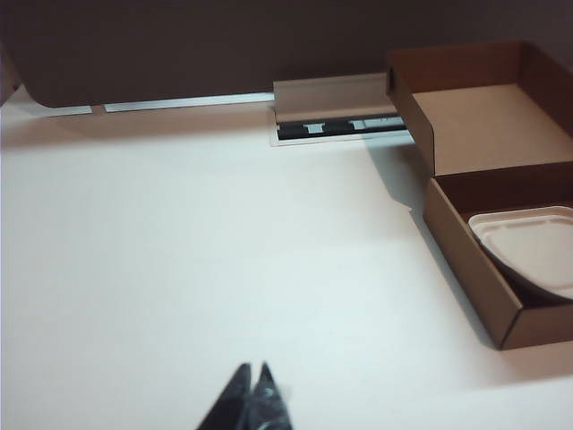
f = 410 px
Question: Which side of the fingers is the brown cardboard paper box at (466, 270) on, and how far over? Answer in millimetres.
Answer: right: 180

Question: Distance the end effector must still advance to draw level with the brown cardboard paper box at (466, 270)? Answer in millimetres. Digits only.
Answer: 272

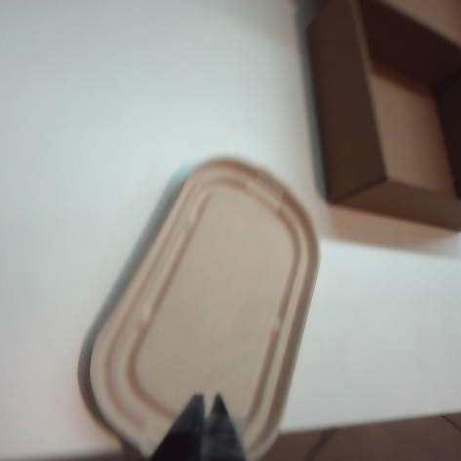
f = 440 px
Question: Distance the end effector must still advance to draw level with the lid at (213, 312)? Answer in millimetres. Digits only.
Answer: 155

